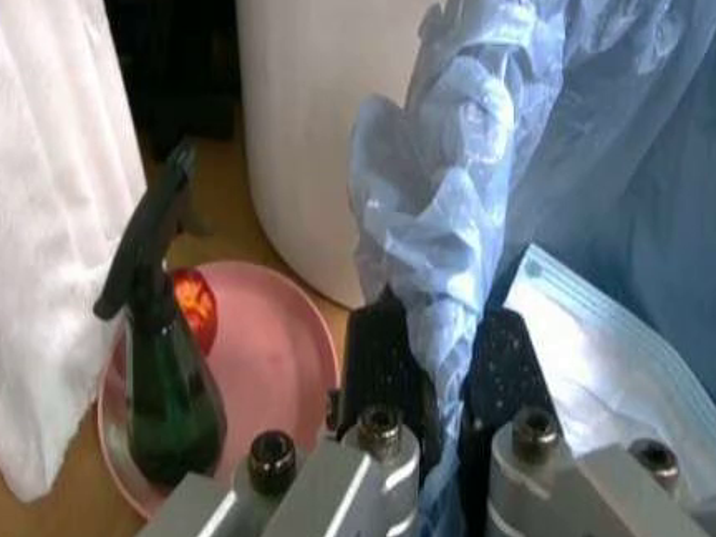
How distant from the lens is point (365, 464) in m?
0.084

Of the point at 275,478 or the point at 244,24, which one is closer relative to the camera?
the point at 275,478

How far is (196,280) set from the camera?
47.7 centimetres

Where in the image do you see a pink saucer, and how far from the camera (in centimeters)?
[270,365], 52.5 centimeters

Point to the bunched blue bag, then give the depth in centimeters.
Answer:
(436,226), 11.2 centimeters

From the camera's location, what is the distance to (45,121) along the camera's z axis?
0.359 metres

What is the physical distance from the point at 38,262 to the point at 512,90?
1.217ft

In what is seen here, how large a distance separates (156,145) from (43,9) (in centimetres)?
30.5

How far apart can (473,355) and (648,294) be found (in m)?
0.171

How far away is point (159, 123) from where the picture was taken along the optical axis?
2.093ft

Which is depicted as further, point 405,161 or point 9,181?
point 9,181

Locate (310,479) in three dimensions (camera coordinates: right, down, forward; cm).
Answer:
(-0.7, 2.4, 8.1)

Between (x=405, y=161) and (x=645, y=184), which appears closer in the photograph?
(x=405, y=161)

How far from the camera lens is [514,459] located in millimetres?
91

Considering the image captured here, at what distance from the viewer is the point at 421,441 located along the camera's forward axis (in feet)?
0.330

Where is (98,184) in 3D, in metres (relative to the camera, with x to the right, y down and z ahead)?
(-0.197, -0.047, 0.418)

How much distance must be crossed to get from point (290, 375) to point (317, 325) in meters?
0.045

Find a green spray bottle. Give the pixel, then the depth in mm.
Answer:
[163, 375], 381 mm

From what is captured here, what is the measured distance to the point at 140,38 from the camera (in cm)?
65.5

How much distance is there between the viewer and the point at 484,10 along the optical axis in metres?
0.126
